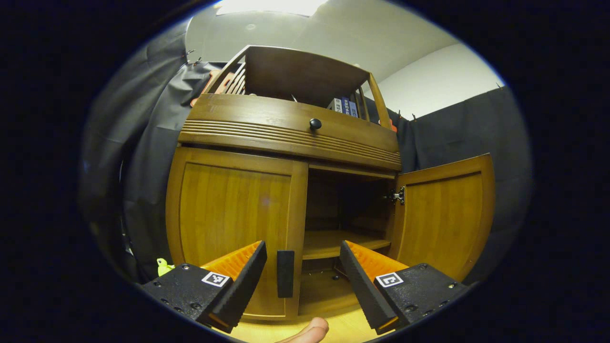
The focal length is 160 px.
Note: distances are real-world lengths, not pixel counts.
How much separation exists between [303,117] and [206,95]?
235 mm

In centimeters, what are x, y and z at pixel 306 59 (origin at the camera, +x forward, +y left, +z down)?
(44.1, -1.2, -51.6)

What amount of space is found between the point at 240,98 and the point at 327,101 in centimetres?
56.6

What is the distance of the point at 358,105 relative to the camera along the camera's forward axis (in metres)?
0.591

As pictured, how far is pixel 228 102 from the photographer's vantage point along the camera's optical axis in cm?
25.9

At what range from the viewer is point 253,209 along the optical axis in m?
0.245

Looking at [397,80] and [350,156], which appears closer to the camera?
[350,156]

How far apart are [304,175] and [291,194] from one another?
0.046 metres

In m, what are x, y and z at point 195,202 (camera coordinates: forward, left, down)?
(0.215, 0.190, 0.056)

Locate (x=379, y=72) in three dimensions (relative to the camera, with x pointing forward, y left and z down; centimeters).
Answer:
(122.9, -89.2, -135.2)

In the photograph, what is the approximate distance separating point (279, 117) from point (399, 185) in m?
0.345

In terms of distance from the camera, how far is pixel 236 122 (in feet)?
0.836

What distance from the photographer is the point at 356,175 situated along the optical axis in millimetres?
343

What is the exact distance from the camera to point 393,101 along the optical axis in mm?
1286

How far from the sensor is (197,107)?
23.5 centimetres

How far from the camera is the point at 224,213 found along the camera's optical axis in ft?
0.751

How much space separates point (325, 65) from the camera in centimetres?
46.4

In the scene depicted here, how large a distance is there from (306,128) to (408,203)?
313 mm

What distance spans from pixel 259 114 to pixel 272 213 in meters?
0.216

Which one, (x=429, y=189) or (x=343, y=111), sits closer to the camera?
(x=429, y=189)

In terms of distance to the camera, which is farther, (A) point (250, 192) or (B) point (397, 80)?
(B) point (397, 80)

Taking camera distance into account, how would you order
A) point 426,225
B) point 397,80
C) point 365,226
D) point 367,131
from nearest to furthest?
point 426,225, point 367,131, point 365,226, point 397,80

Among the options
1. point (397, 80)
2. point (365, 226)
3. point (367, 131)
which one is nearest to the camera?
point (367, 131)
